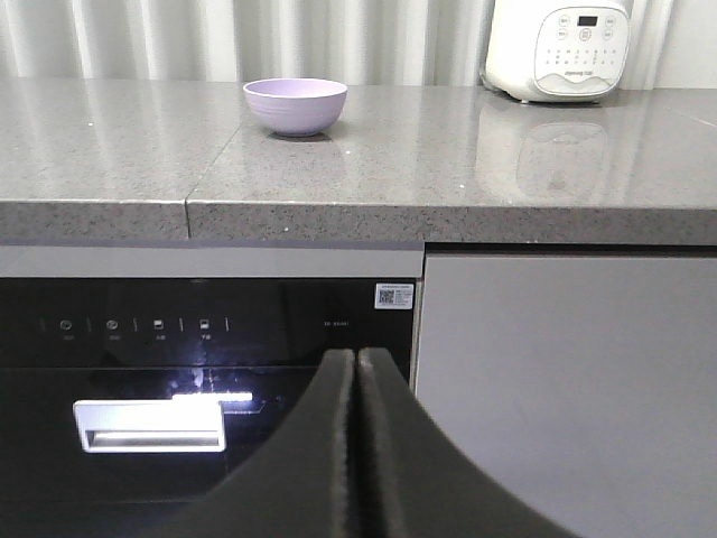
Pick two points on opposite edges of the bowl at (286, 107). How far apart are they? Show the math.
Physical span ≈ 11.4 cm
Edges: (250, 107), (342, 107)
Span in the image = 342 − 250 = 92 px
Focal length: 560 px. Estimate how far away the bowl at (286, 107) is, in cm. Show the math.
Distance = focal length × physical span ÷ span in the image = 560 × 11.4 ÷ 92 = 69.4 cm
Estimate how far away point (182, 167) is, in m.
0.596
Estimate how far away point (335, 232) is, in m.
0.526
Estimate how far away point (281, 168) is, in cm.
59.9
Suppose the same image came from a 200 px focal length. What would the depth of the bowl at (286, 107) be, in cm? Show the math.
Distance = focal length × physical span ÷ span in the image = 200 × 11.4 ÷ 92 = 24.8 cm
